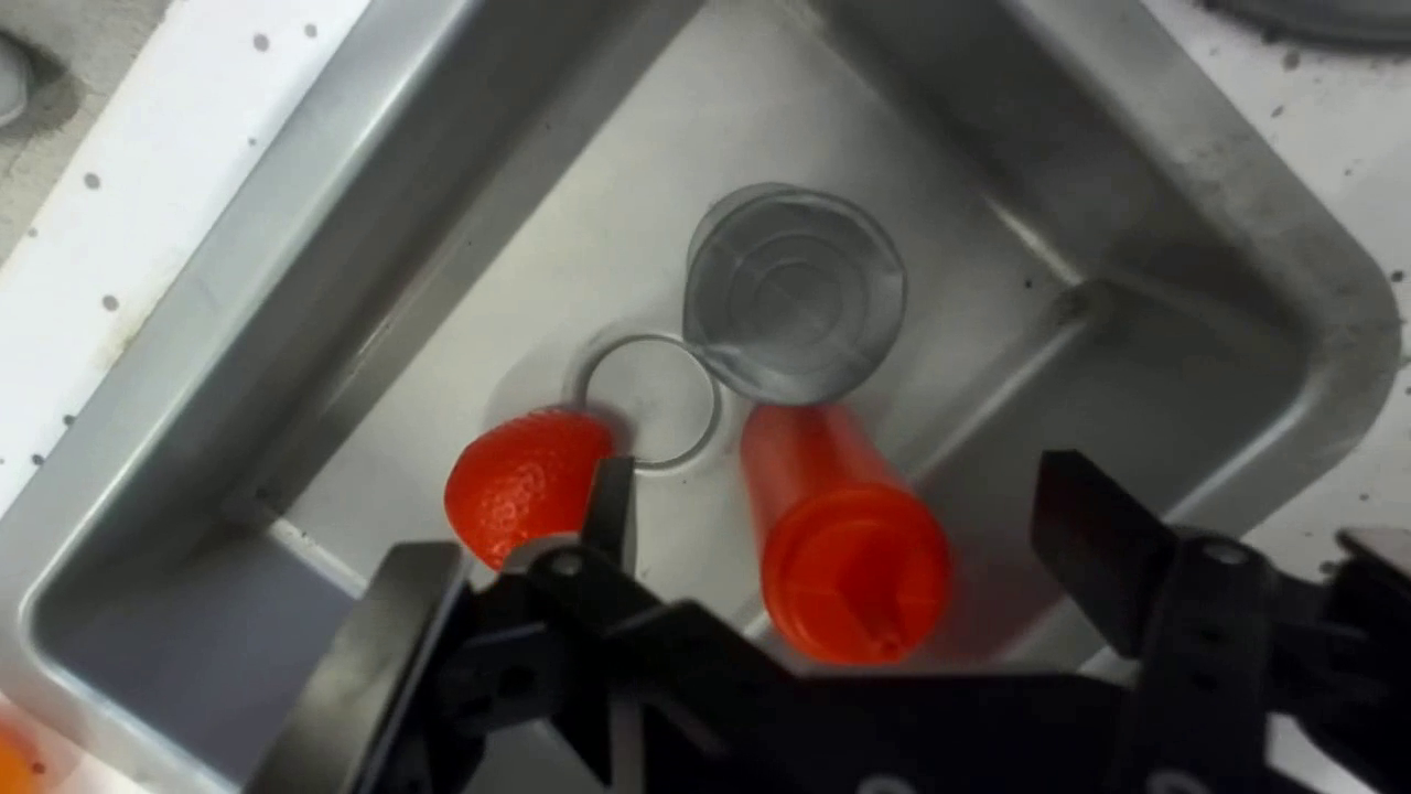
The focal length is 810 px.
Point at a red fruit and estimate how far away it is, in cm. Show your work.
Location: (525, 481)
Edges: (449, 521), (613, 443)
Size in pixels = √((613 - 449)² + (521 - 443)²) = 182 px
True size ≈ 4.6 cm
Distance = focal length × true size / size in pixels = 810 × 4.6 / 182 = 20.5 cm
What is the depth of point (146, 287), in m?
0.152
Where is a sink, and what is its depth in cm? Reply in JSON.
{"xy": [255, 244], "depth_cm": 14.7}
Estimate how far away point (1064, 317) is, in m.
0.209
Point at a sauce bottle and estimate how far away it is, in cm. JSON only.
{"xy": [854, 569], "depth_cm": 14.1}
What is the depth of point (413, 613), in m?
0.103
